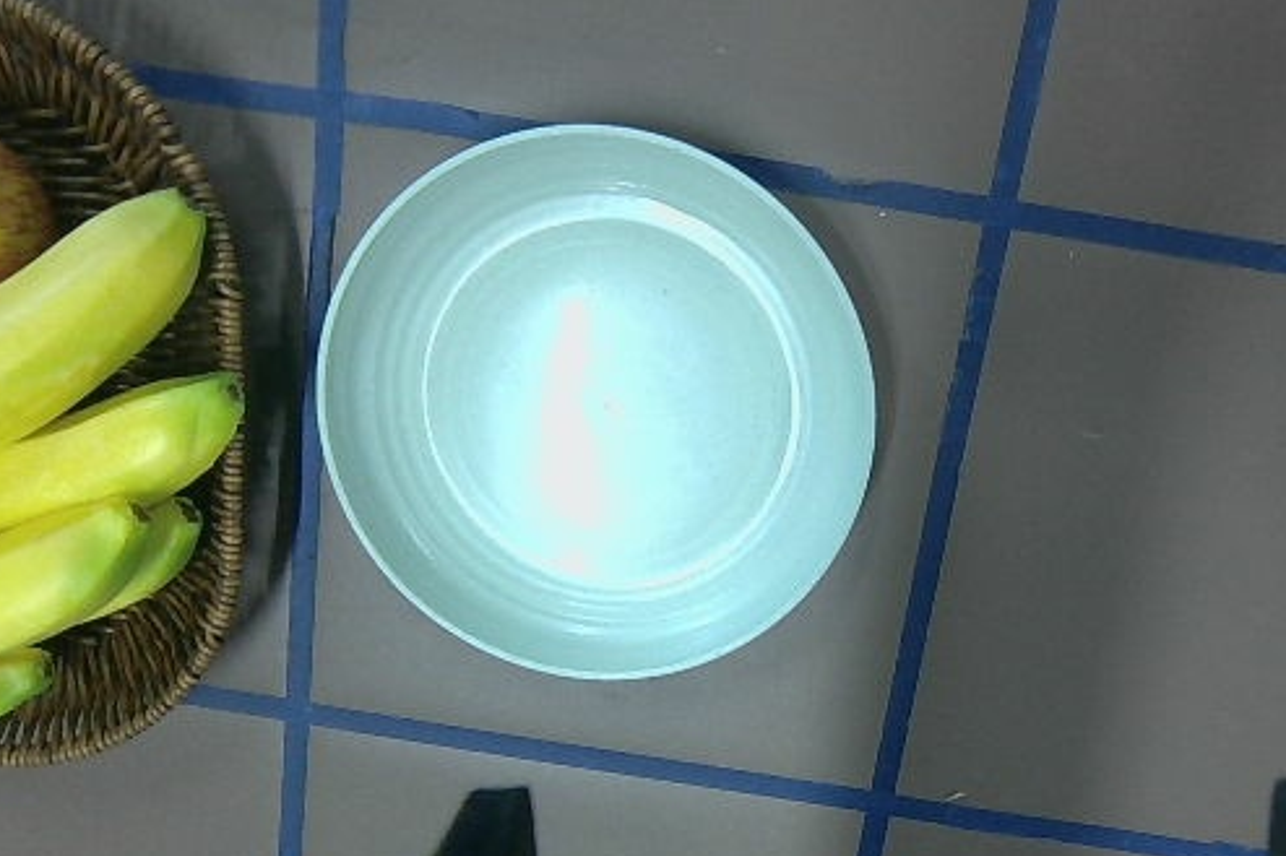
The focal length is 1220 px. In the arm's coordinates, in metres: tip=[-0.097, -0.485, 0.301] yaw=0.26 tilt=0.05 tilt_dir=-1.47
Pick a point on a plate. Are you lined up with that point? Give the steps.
Plate: pixel (597, 399)
Where the gripper would land: (867, 423)
Error right in the picture ≈ -0.098 m
Error up in the picture ≈ 0.008 m
Picture right, in the arm's axes = (cos(yaw), sin(yaw)) = (cos(0.26), sin(0.26)) = (0.966, 0.257)
Picture up, in the arm's axes = (-sin(yaw), cos(yaw)) = (-0.257, 0.966)
Move = error right × picture right + error up × picture up = -0.098 × (0.966, 0.257) + 0.008 × (-0.257, 0.966) = (-0.097, -0.017) m
New position = tip + move = (-0.097, -0.485) + (-0.097, -0.017) = (-0.194, -0.502) m
Length of the move = √((-0.097)² + (-0.017)²) = 0.098 m
Lined up (within 0.02 m)? 0.098 ≥ 0.02, so no
